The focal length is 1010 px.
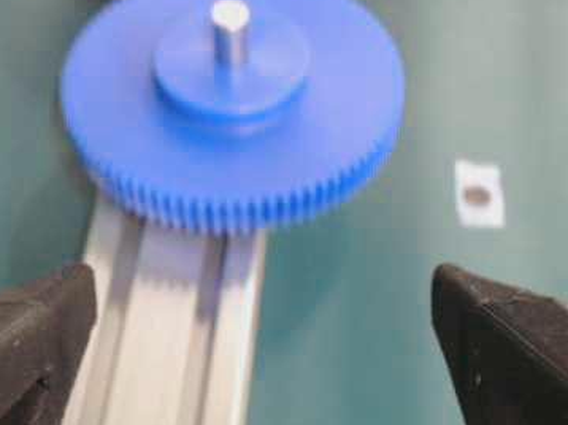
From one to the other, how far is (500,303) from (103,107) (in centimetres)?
24.1

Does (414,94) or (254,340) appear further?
(414,94)

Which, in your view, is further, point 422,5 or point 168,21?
point 422,5

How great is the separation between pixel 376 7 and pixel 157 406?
238 mm

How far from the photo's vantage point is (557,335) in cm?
12.3

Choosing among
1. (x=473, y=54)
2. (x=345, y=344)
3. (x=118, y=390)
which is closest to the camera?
(x=118, y=390)

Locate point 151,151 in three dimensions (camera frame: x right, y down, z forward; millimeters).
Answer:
(-45, -21, 341)

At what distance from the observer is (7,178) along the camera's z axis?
15.88 inches

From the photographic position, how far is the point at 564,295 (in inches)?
14.67

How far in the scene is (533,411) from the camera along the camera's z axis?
0.12m

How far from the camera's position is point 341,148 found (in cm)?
34.3

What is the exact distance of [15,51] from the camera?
0.45 meters

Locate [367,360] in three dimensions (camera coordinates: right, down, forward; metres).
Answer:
(0.029, 0.052, 0.354)

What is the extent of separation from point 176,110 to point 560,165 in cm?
16.4

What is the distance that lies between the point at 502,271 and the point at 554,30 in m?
0.14

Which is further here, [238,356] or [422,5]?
[422,5]

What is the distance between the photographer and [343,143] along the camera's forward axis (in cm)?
34.4

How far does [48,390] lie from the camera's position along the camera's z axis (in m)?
0.14

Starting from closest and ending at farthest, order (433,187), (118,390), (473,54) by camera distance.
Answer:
1. (118,390)
2. (433,187)
3. (473,54)

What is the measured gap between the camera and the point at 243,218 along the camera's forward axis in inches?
13.09

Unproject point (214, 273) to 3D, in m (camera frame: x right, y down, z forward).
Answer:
(-0.024, 0.021, 0.351)

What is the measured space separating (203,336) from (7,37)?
19.5 centimetres

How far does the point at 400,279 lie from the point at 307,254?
3.7 centimetres
